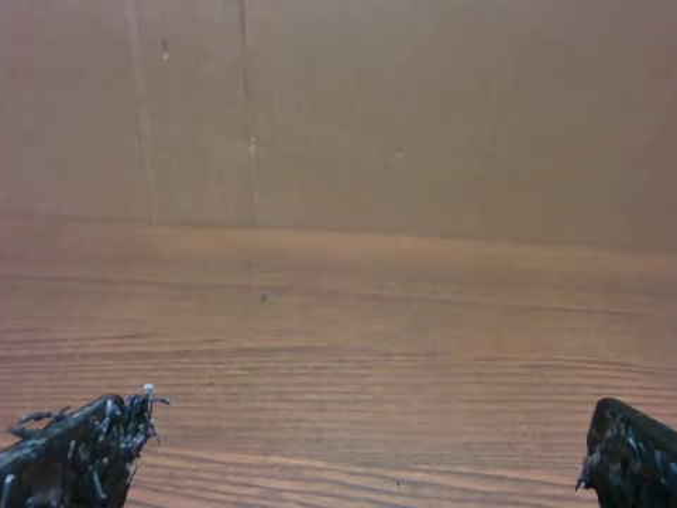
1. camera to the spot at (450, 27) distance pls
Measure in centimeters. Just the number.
52.3
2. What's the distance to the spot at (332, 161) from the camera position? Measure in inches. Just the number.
23.7
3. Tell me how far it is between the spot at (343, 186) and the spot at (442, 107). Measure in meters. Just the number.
0.162
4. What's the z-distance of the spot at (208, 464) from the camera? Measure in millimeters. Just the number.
300
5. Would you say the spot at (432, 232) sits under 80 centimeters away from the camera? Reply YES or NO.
YES.
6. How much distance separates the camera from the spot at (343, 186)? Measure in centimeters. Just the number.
61.6
